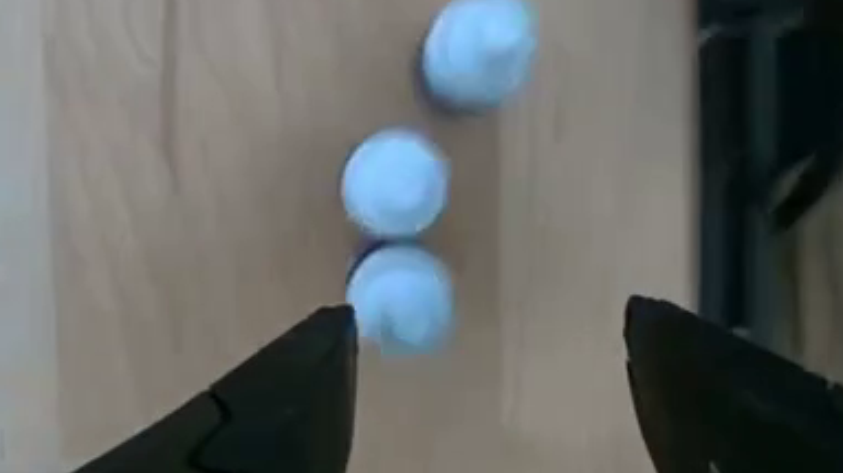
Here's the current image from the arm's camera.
Hey, how wide's the white cap at <399, 172>? No need to be exact. 18 millimetres
